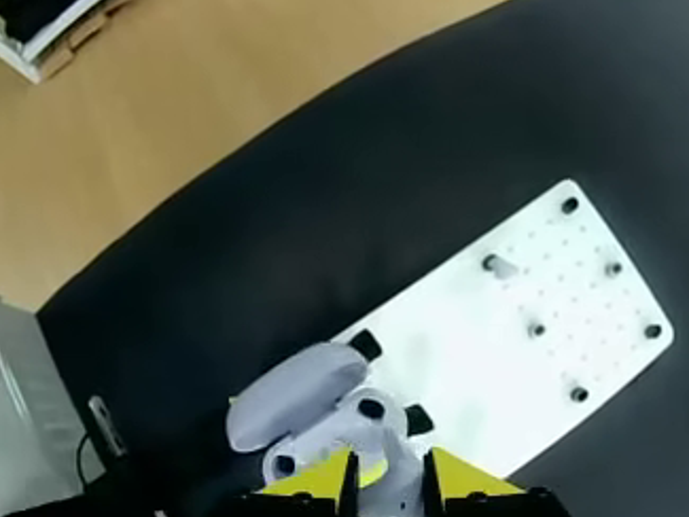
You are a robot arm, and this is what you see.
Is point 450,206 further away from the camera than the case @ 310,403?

Yes.

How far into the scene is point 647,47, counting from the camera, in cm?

34 cm.

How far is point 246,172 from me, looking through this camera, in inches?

15 in.

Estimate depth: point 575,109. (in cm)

34 cm.

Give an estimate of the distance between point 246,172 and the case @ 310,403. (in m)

0.28 m.

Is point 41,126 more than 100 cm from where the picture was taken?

Yes.

